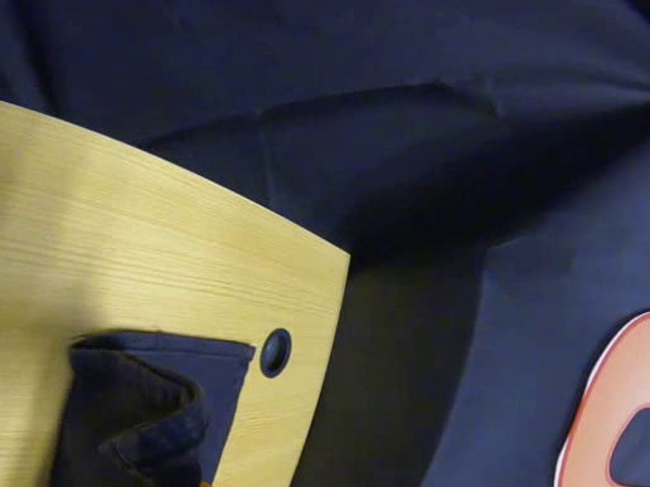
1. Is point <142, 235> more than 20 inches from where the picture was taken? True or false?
False
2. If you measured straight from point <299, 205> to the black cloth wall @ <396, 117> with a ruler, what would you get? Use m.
0.258 metres
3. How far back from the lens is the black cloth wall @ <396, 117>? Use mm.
572 millimetres
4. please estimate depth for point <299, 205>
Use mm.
723 millimetres
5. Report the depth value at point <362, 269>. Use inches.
22.0 inches
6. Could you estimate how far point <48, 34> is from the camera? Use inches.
18.3 inches
